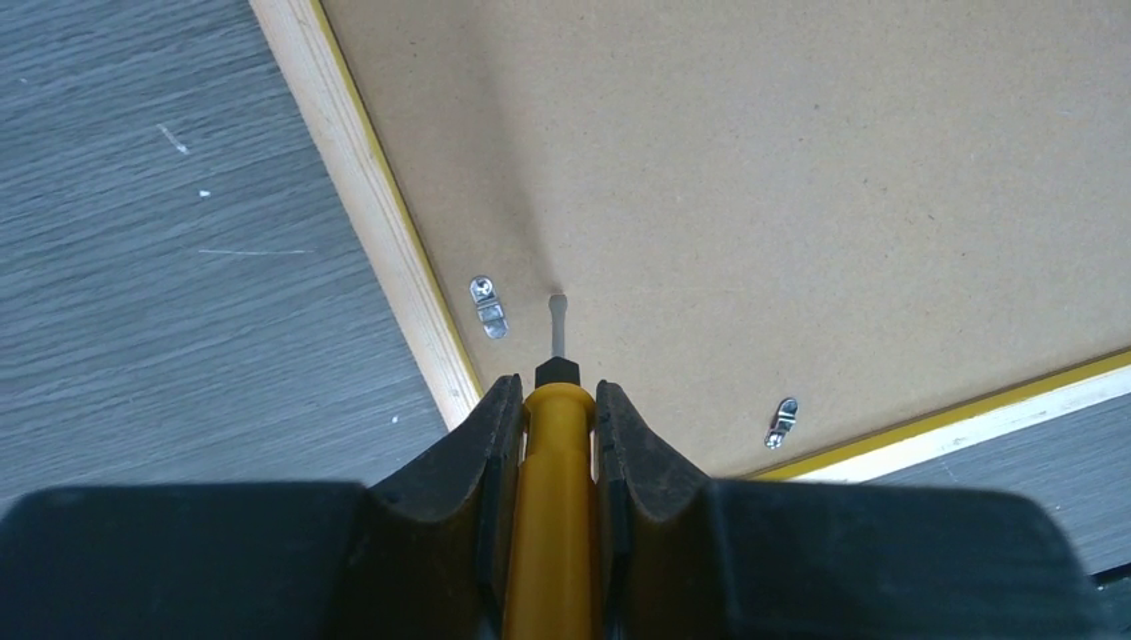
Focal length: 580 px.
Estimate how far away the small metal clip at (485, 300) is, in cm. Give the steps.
True size ~ 2.3 cm
Edge pixels: (477, 276), (499, 337)
Size in the image = sqrt((499 - 477)**2 + (337 - 276)**2) = 65 px
Distance = focal length * true size / size in the image = 580 * 2.3 / 65 = 20.5 cm
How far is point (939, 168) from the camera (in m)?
0.20
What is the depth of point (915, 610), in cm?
2.9
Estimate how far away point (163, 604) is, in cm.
2.9
